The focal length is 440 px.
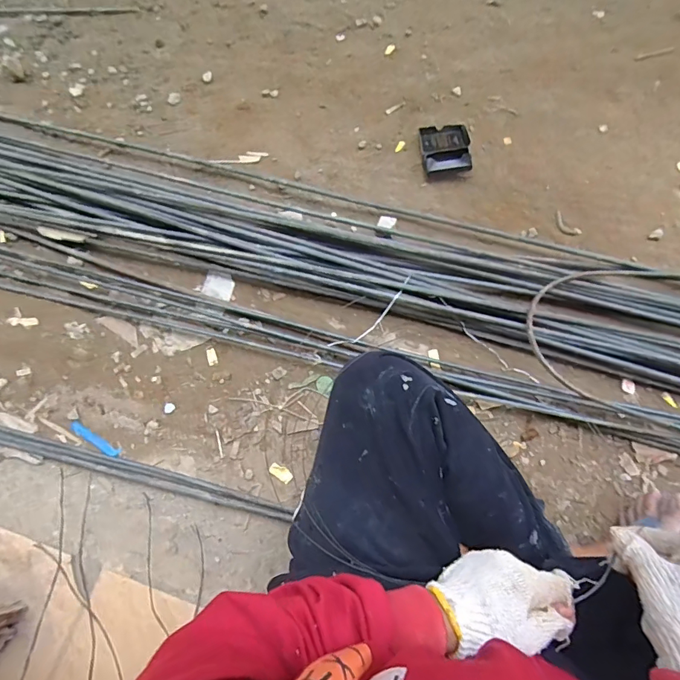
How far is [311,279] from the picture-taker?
751 millimetres

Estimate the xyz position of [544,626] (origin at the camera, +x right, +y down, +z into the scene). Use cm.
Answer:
(17.4, 24.4, 37.4)

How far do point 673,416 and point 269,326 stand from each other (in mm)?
650

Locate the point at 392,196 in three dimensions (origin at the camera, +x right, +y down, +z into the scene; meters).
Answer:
(0.103, -0.282, 0.863)

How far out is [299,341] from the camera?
756 millimetres

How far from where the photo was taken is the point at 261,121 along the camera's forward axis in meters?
0.945

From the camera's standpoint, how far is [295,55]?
3.339ft

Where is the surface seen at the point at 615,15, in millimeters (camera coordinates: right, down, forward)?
(644, -759, 1027)

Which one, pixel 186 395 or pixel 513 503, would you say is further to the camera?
pixel 186 395

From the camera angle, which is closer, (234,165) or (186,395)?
(186,395)

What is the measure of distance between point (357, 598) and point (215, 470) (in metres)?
0.381

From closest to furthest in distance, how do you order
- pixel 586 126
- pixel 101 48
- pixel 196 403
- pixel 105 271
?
1. pixel 196 403
2. pixel 105 271
3. pixel 586 126
4. pixel 101 48

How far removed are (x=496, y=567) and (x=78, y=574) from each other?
20.55 inches

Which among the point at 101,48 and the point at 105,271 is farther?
the point at 101,48

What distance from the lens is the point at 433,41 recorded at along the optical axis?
1020 millimetres

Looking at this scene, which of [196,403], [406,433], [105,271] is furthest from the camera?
[105,271]

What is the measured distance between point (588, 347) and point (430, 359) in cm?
24.8

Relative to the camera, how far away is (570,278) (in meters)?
0.721

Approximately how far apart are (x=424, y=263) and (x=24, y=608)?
0.752m

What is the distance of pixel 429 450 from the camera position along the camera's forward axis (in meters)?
0.478

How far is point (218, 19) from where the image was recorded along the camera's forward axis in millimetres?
1070

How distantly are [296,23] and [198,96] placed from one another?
0.307 metres

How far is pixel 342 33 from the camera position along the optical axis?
1.035 meters
